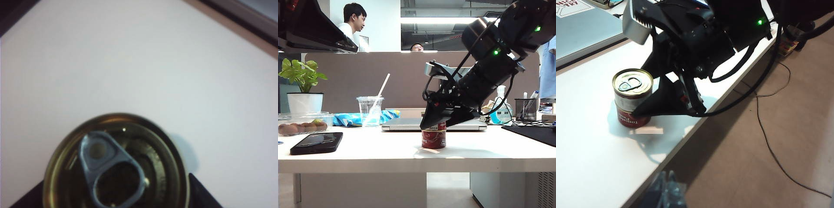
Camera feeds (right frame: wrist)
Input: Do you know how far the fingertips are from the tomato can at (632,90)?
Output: about 20.2 centimeters
